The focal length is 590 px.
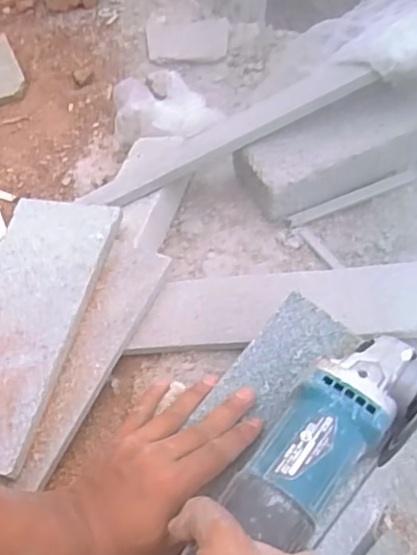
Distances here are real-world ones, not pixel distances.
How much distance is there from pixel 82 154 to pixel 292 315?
446 mm

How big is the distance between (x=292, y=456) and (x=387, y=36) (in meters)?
0.466

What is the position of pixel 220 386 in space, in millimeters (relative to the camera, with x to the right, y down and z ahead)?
(9, 87, 461)

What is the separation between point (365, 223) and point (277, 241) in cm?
10.3

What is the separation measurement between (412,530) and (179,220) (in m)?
0.410

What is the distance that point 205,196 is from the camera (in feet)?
2.373

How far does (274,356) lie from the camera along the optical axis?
47.1 cm

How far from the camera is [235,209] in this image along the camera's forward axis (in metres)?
0.689

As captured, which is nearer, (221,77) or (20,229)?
(20,229)

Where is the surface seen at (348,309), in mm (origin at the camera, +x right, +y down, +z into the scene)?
(131, 31, 563)

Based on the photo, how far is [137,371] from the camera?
576mm

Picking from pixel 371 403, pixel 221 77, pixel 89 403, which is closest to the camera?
pixel 371 403

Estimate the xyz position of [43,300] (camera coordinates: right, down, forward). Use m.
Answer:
(-0.168, 0.023, 0.586)

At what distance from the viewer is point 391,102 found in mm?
686

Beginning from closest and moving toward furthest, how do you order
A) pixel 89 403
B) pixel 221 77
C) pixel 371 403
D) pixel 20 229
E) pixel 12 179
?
pixel 371 403 → pixel 89 403 → pixel 20 229 → pixel 12 179 → pixel 221 77

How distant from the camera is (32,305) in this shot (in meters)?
0.582

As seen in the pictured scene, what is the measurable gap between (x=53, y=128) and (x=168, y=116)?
19.9 centimetres

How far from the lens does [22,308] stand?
22.93 inches

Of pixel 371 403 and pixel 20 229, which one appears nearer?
pixel 371 403

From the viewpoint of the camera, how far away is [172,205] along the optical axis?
71.2 centimetres

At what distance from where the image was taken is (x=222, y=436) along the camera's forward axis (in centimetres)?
42.6

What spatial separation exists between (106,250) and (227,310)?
144 millimetres

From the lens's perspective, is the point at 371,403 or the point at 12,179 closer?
the point at 371,403
